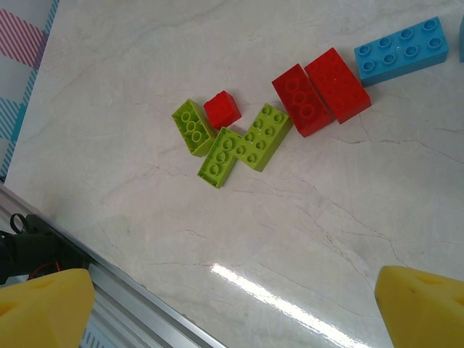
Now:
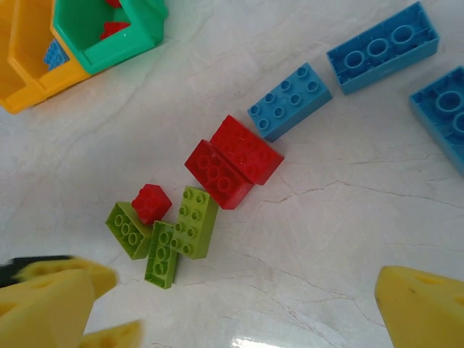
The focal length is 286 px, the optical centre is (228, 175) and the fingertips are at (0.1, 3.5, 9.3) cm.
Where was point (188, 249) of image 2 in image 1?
[252, 159]
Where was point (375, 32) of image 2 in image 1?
out of view
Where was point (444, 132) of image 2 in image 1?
out of view
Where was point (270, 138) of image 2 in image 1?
[367, 81]
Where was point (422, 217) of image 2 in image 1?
out of view
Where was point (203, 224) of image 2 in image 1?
[272, 141]
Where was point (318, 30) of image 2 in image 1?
out of view
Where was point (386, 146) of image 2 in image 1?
out of view
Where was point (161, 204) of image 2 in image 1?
[232, 113]
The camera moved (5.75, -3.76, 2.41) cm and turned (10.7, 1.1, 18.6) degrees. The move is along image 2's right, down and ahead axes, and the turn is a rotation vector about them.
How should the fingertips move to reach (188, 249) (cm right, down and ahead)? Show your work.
Match in image 1: (252, 159)
Lens distortion: small
Without the rotation = (252, 159) rotated by (-10.7, -1.1, -18.6) degrees = (249, 206)
Parallax in x = 249 - 188 = 61 px
Pixels from centre = 249 - 228 = 21 px
Depth = (focal length · move right - pixels from centre · move ahead) / parallax = (286 · 5.75 - 21 · 2.41) / 61 = (1644.5 - 50.61) / 61 = 1593.89 / 61 = 26.1 cm
Right of the camera = (x - centre x) · depth / focal length = (188 - 228) · 26.1 / 286 = -3.7 cm
Down from the camera = (y - centre y) · depth / focal length = (249 - 175) · 26.1 / 286 = 6.8 cm
Offset = (right, down, depth) - fingertips = (-3.7, 6.8, 26.1) - (0.1, 3.5, 9.3) = (-3.8, 3.3, 16.8) cm
Between the fingers? no
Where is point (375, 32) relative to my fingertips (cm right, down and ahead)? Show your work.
Match in image 1: out of view, so can't triangulate
Depth ≈ 20.0 cm
Right of the camera ≈ 10.4 cm
Down from the camera ≈ -10.1 cm
Offset = (right, down, depth) - fingertips = (10.4, -10.1, 20.0) - (0.1, 3.5, 9.3) = (10.3, -13.6, 10.7) cm
Between the fingers? no
